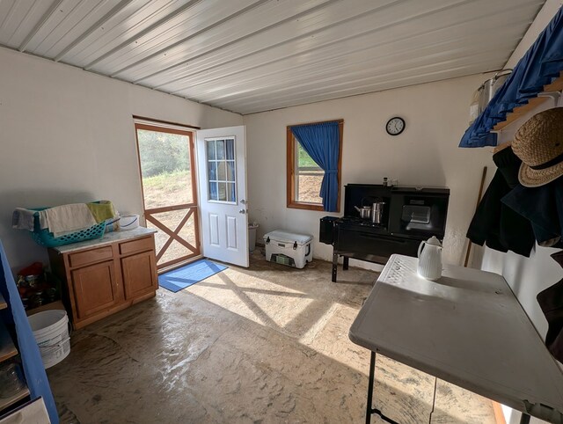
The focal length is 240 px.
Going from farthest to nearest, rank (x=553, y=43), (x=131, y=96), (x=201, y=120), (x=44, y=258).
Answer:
(x=201, y=120) → (x=131, y=96) → (x=44, y=258) → (x=553, y=43)

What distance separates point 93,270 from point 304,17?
262cm

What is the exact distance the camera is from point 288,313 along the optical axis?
2396 millimetres

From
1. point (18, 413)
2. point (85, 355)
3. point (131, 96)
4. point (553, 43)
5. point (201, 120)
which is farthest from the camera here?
point (201, 120)

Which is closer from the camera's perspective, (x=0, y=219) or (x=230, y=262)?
(x=0, y=219)

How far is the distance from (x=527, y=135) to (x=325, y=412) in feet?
5.54

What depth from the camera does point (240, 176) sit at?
128 inches

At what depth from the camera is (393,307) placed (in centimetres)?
115

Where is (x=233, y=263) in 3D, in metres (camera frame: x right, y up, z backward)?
(-0.71, -0.76, -3.54)

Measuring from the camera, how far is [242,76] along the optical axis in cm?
248

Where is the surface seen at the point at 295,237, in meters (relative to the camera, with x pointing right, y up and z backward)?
(0.20, -0.39, -3.54)

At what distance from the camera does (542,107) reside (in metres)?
1.21

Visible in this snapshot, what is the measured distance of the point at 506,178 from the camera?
115 centimetres

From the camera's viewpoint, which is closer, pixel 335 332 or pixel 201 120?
pixel 335 332

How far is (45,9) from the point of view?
4.91 ft

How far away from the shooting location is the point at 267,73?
2412 mm

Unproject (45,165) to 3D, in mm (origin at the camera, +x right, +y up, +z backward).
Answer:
(-2146, 420, -2168)

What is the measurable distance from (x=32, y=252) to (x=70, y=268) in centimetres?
52

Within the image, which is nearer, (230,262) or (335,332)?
(335,332)

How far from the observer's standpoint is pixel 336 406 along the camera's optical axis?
147cm

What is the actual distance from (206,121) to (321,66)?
202cm

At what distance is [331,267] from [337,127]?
6.50 ft

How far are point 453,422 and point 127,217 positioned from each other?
3166 mm
